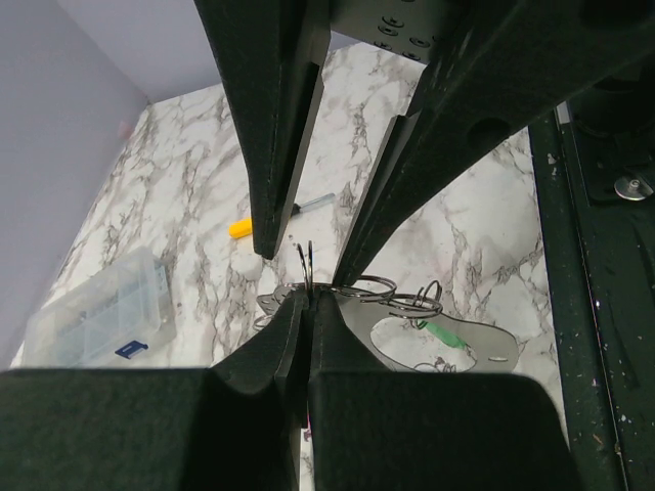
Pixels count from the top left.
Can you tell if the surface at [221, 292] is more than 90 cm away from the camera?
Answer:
nope
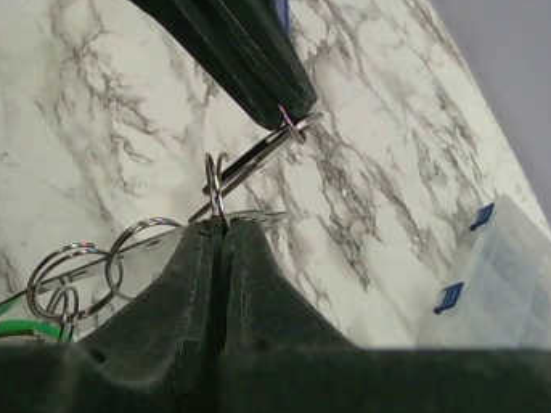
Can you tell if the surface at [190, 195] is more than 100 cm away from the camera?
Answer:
nope
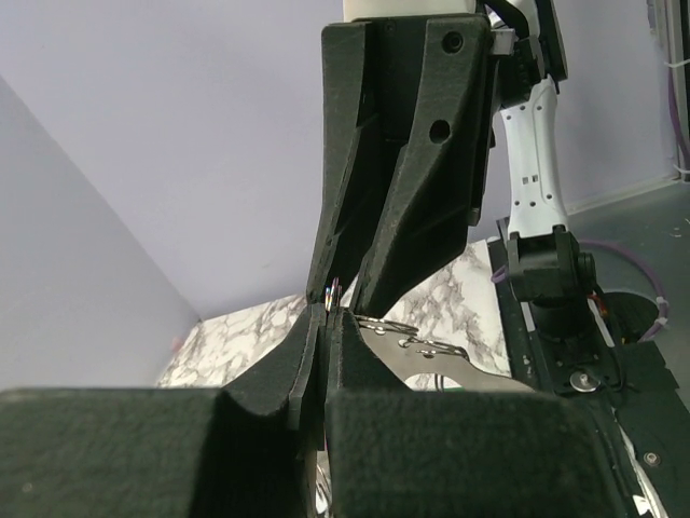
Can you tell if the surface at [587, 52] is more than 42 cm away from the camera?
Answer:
yep
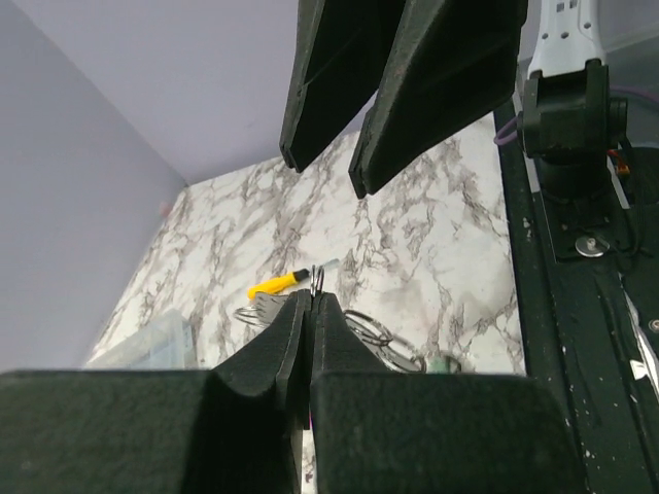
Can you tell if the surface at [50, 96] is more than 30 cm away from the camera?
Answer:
yep
